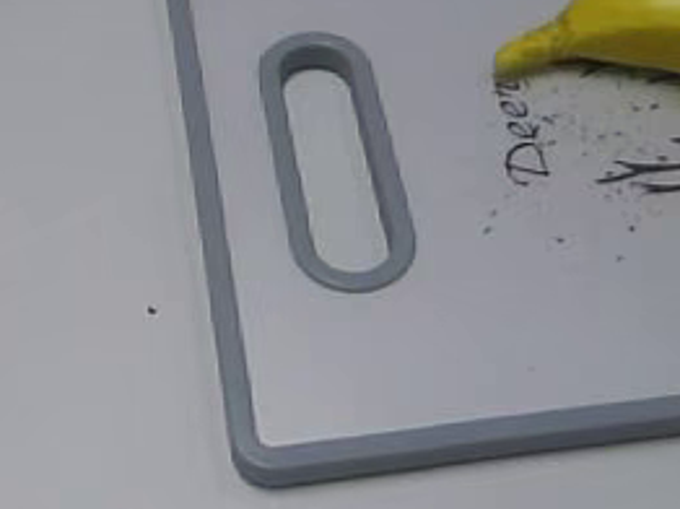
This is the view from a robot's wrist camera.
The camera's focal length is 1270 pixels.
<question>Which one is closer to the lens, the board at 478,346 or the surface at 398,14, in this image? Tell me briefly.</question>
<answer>The closer one is the board at 478,346.</answer>
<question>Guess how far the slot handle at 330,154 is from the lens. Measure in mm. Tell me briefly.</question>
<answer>Maybe 428 millimeters.</answer>
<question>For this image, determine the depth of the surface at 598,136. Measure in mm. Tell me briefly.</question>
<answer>430 millimeters or so.</answer>
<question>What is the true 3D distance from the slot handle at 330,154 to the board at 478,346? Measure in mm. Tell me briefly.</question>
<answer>It's about 88 millimeters.</answer>
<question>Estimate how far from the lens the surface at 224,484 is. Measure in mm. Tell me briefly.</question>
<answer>Close to 361 millimeters.</answer>
